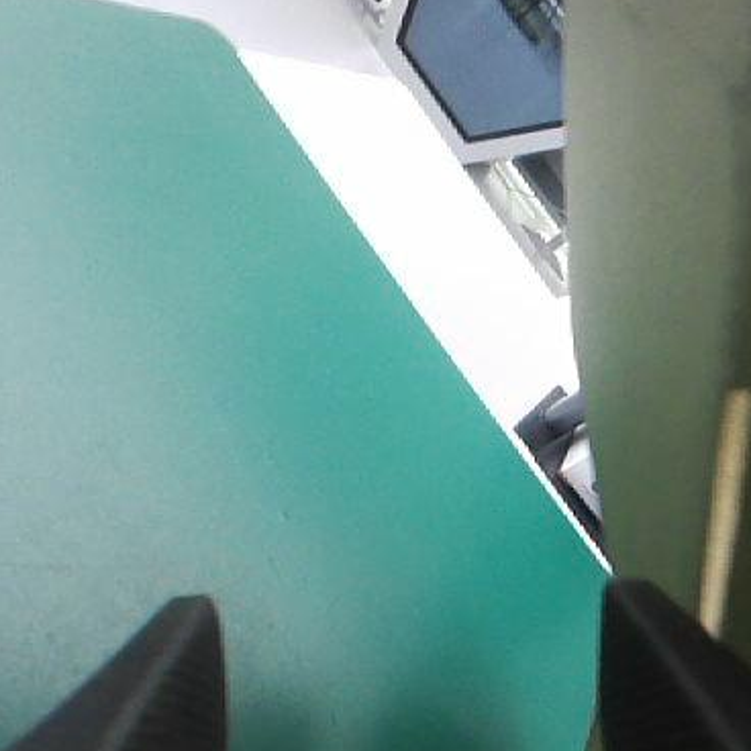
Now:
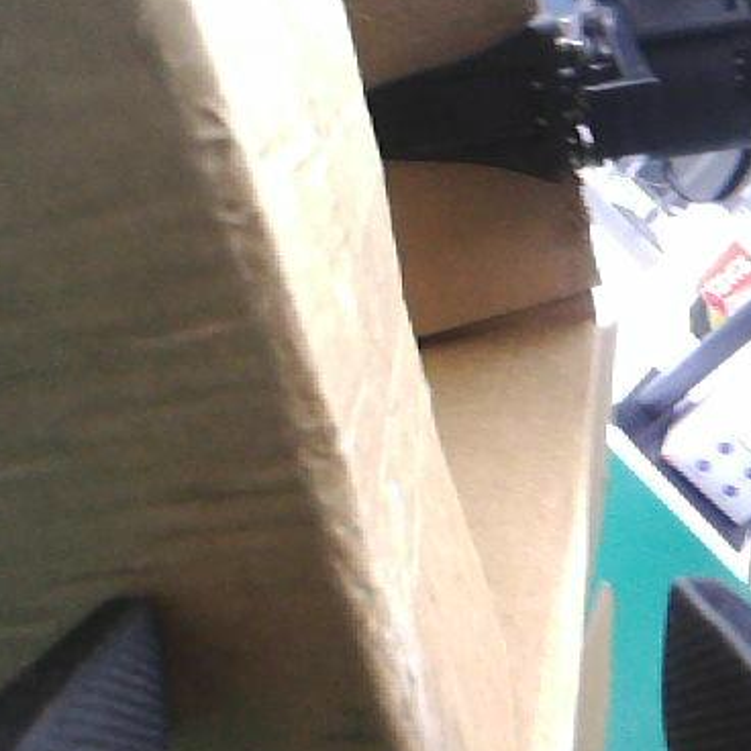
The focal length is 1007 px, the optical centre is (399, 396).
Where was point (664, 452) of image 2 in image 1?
[562, 469]
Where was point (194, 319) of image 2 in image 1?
moved
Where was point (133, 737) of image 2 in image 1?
on the gripper
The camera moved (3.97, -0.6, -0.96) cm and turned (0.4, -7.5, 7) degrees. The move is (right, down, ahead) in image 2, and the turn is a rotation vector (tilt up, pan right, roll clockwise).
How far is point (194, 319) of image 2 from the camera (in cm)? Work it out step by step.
In image 1: it moved, so can't triangulate
Estimated depth ≈ 10.1 cm
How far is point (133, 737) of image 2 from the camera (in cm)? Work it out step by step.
In image 1: it moves with the camera, so can't triangulate
Estimated depth ≈ 10.6 cm
